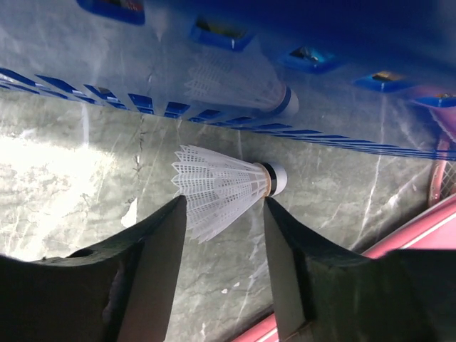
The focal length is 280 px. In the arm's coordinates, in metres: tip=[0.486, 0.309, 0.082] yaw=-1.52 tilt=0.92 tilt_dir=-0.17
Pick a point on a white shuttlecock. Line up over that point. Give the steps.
White shuttlecock: at (221, 185)
Going straight down, the gripper lands at: (208, 197)
Gap right in the image ≈ 0.007 m
Gap up in the image ≈ 0.009 m
Image right, in the arm's axes = (cos(yaw), sin(yaw)) = (cos(-1.52), sin(-1.52)) = (0.051, -0.999)
Image up, in the arm's axes = (-sin(yaw), cos(yaw)) = (0.999, 0.051)
Move = gap right × image right + gap up × image up = 0.007 × (0.051, -0.999) + 0.009 × (0.999, 0.051) = (0.009, -0.007) m
New position = tip + move = (0.486, 0.309) + (0.009, -0.007) = (0.495, 0.302) m
Length of the move = √(0.009² + (-0.007)²) = 0.011 m
Lined up before the move (within 0.02 m)? 0.011 < 0.02, so yes
